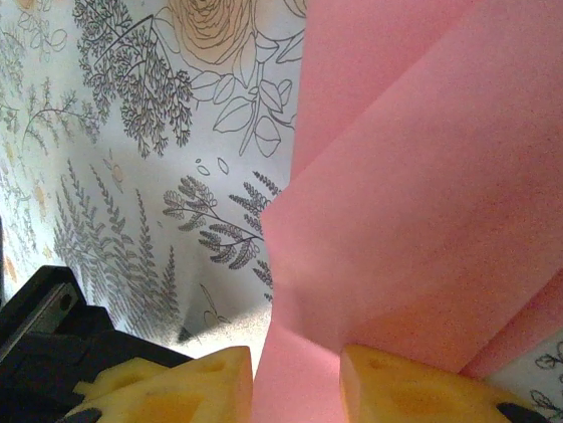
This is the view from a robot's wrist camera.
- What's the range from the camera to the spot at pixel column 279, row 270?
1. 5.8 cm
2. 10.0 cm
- 2
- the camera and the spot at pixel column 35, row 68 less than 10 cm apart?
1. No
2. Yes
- 1
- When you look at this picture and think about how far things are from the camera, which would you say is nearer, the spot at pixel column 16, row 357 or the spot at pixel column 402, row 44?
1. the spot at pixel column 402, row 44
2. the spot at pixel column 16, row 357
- 1
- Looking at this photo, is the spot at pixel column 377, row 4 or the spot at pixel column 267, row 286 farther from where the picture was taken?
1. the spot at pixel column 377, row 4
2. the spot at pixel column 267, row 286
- 2
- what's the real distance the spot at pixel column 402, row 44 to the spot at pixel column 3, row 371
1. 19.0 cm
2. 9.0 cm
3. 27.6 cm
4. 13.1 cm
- 4
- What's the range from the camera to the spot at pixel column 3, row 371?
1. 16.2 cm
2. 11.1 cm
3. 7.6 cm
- 2
